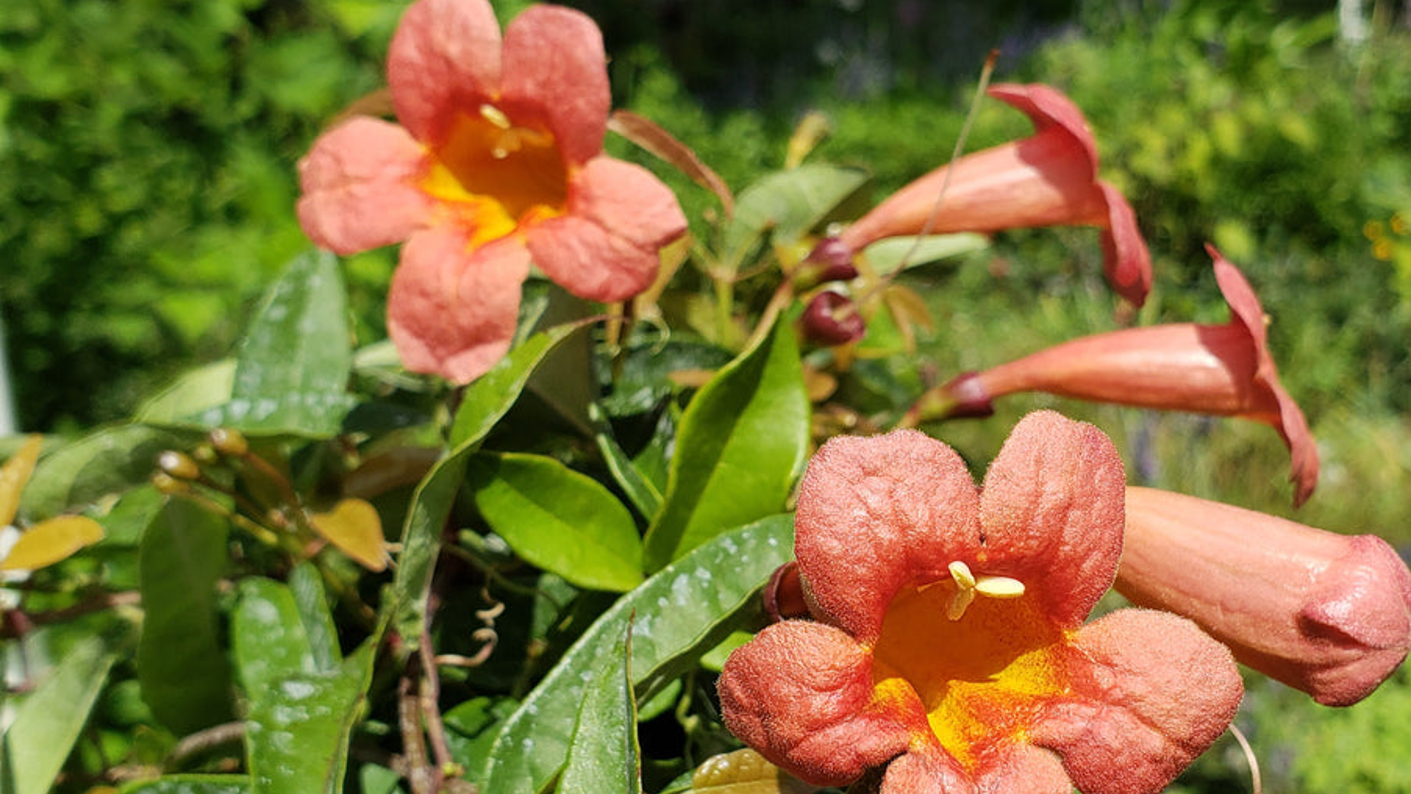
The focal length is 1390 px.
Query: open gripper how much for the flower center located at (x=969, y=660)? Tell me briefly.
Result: roughly 1.7 centimetres
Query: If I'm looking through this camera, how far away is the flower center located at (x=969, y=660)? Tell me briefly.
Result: Approximately 14.2 centimetres.
